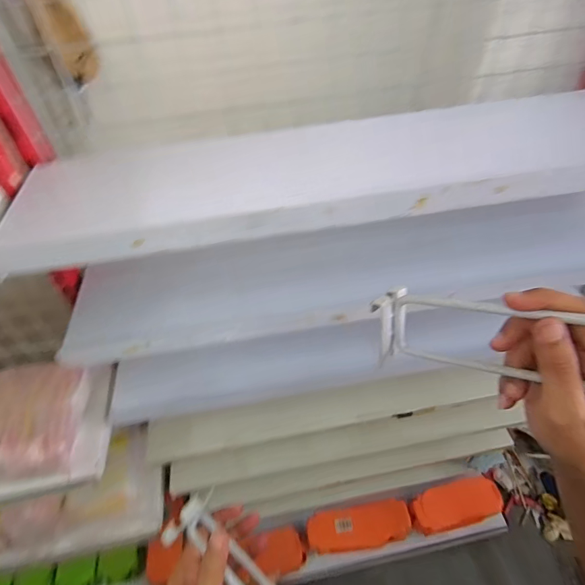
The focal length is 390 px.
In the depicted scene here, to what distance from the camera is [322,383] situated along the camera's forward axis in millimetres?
674

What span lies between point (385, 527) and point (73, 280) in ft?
3.722

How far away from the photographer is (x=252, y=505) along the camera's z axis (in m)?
1.053

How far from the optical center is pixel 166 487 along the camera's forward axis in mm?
929

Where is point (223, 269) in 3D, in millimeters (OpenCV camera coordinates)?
(-114, -37, 651)

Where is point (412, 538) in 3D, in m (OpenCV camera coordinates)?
(0.364, 0.750, 1.198)

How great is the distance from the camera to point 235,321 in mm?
656

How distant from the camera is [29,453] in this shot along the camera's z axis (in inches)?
22.64

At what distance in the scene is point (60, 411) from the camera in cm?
60.3

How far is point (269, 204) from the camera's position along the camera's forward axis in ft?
2.162

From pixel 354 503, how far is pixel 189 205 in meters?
1.056

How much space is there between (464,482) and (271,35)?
1315mm

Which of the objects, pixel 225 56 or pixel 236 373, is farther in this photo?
pixel 236 373

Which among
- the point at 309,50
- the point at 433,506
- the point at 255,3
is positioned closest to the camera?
the point at 255,3

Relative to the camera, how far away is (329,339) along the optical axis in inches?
26.75

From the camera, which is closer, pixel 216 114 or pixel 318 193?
pixel 216 114

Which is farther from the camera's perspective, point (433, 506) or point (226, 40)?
point (433, 506)

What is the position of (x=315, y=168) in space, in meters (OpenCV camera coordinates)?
(0.038, -0.203, 0.644)

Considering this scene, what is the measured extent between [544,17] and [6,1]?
0.785 meters

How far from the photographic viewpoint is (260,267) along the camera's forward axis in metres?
0.665

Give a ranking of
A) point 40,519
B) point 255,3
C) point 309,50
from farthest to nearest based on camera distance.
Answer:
point 40,519 → point 309,50 → point 255,3

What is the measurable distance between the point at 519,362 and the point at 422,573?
134.0 cm

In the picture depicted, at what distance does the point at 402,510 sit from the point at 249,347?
906 mm
